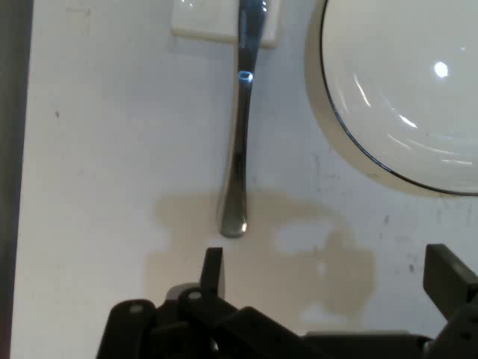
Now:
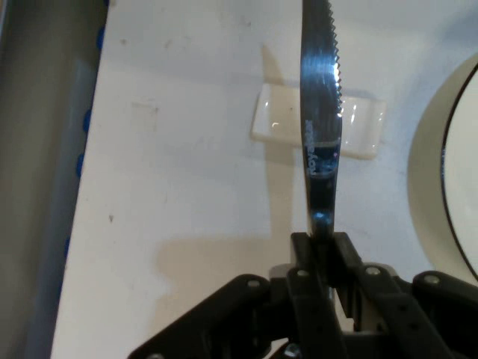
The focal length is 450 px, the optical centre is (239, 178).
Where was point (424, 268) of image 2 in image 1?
[319, 138]
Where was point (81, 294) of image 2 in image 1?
[39, 181]
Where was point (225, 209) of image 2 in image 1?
[156, 100]
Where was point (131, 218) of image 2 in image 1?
[75, 113]
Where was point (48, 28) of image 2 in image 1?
out of view
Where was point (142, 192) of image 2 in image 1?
[82, 90]
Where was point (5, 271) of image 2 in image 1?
out of view
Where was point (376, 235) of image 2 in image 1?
[281, 113]
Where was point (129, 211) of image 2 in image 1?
[73, 107]
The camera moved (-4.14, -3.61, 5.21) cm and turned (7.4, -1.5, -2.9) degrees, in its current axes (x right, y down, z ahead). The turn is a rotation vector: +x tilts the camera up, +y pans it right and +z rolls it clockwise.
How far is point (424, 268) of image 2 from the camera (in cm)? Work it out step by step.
In image 1: (319, 138)
Lens distortion: small
Corrected for the turn = (319, 138) rotated by (-7.4, 1.5, 2.9) degrees = (331, 201)
Parallax in x = 331 - 424 = -93 px
Pixels from centre = 331 - 239 = 92 px
Depth = (focal length · move right - pixels from centre · move ahead) / parallax = (450 · (-4.14) - 92 · 5.21) / (-93) = (-1863 - 479.32) / (-93) = -2342.32 / (-93) = 25.2 cm
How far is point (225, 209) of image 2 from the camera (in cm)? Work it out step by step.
In image 1: (156, 100)
Lens distortion: small
Corrected for the turn = (156, 100) rotated by (-7.4, 1.5, 2.9) degrees = (172, 155)
Parallax in y = 155 - 209 = -54 px
Pixels from centre = 155 - 178 = -23 px
Depth = (focal length · move down - pixels from centre · move ahead) / parallax = (450 · (-3.61) - (-23) · 5.21) / (-54) = (-1624.5 - (-119.83)) / (-54) = -1504.67 / (-54) = 27.9 cm
